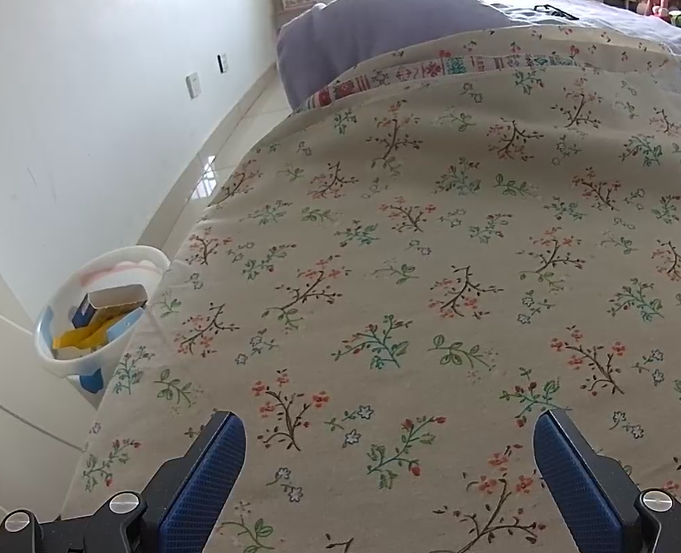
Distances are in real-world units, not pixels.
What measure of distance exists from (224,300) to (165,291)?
6.8 cm

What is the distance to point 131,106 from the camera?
38.37 inches

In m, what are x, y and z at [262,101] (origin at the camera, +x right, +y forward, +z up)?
(-0.422, 2.058, 0.908)

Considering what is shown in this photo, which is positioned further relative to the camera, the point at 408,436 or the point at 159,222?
the point at 159,222

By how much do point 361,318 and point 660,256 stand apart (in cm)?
26.5

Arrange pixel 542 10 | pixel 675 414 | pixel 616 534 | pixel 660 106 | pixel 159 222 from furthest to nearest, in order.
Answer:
pixel 159 222, pixel 542 10, pixel 660 106, pixel 675 414, pixel 616 534

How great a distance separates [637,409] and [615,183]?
259 millimetres

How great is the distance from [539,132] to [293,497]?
1.216 feet

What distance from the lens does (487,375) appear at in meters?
0.245

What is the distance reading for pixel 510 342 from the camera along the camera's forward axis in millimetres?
261

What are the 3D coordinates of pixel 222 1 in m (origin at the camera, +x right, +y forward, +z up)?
(-0.591, 1.636, 1.288)

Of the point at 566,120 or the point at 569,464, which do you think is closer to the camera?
the point at 569,464

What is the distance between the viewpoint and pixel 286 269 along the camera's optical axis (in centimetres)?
36.0

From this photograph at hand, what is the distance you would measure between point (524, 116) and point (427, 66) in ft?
0.362

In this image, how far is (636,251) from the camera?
302 mm

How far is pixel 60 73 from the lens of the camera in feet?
2.232

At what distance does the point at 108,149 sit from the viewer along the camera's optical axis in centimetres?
87.6

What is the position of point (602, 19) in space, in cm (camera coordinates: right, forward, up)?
(44.0, 53.9, 46.8)

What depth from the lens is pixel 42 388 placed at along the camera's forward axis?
48.8 centimetres

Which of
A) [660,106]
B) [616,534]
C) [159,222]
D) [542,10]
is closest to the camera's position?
[616,534]

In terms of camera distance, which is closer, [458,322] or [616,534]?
[616,534]

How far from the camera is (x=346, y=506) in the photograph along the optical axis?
0.653ft

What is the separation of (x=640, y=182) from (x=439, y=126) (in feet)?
0.715
